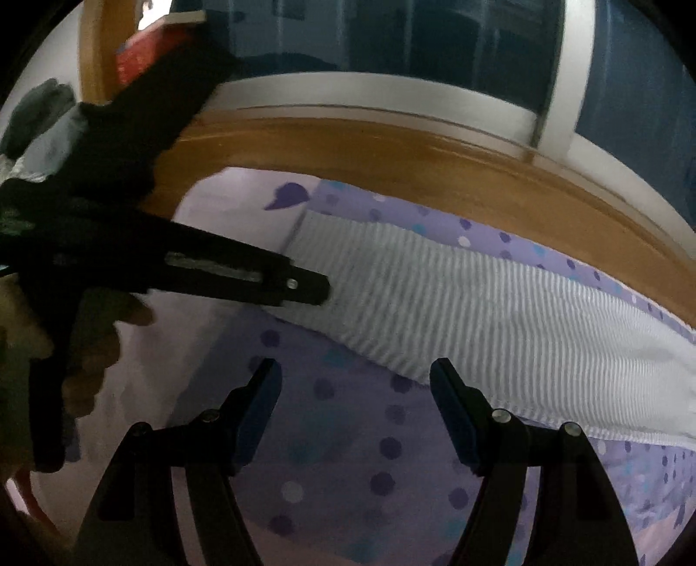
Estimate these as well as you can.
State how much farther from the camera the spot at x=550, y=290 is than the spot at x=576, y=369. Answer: 4.4 centimeters
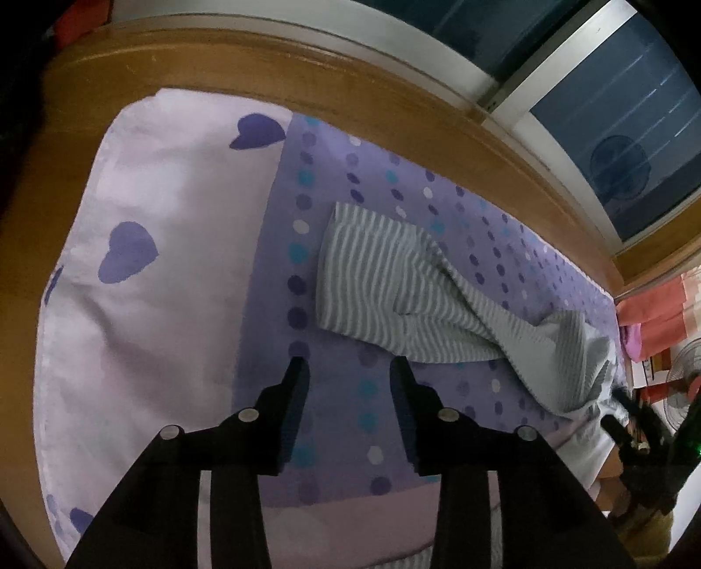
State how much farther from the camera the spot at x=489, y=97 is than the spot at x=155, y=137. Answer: 12.5 centimeters
